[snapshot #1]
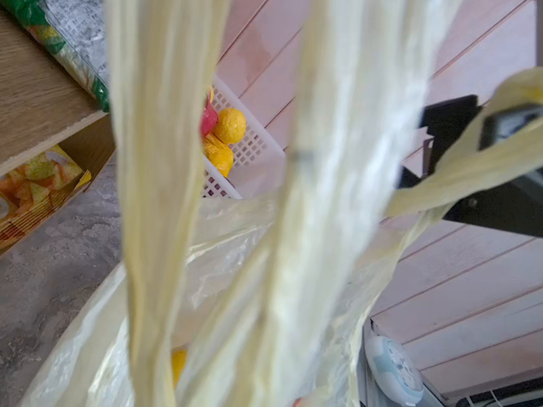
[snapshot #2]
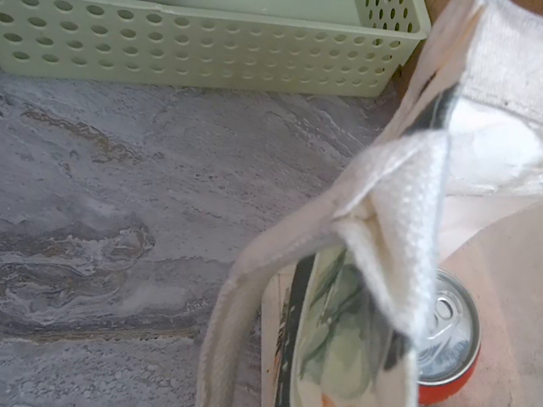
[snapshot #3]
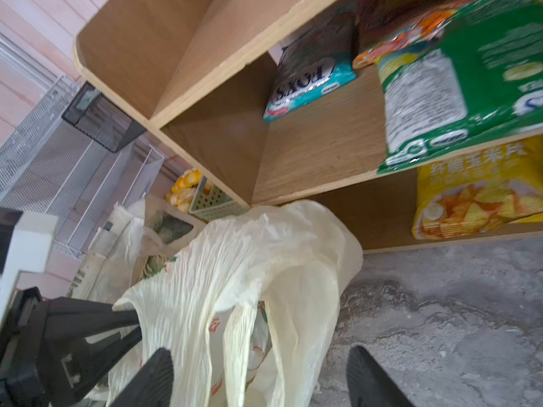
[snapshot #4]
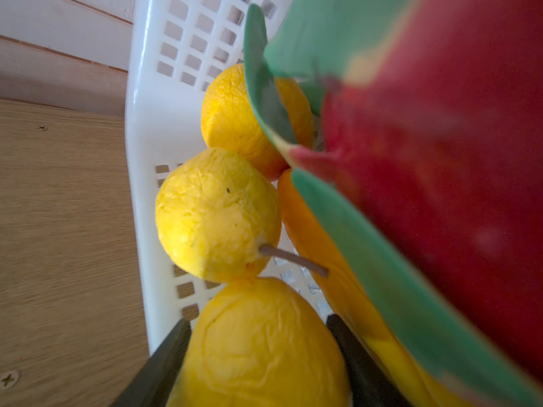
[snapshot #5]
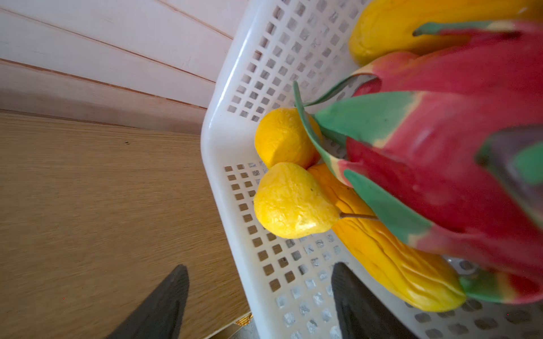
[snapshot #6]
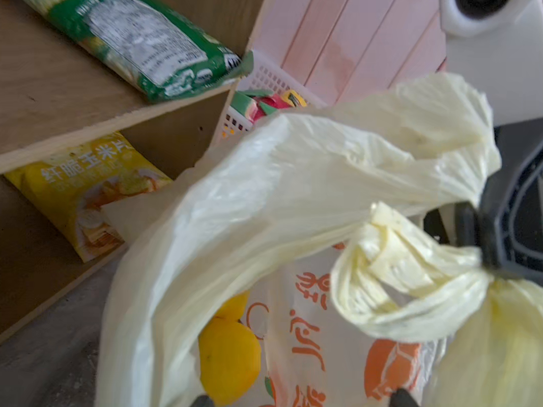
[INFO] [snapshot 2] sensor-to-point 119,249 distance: 31.6 centimeters.
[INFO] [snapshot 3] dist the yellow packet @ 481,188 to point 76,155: 80.0 centimeters.
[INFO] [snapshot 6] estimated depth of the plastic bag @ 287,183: 10.5 centimeters.
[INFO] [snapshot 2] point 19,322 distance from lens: 29.3 centimeters.
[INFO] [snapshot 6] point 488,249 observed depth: 9.0 centimeters.
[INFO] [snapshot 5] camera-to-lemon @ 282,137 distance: 16.0 centimeters.
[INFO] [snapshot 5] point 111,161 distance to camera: 21.9 centimeters.
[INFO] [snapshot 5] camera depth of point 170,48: 26.7 centimeters.
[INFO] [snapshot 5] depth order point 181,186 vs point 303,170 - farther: Point 181,186.
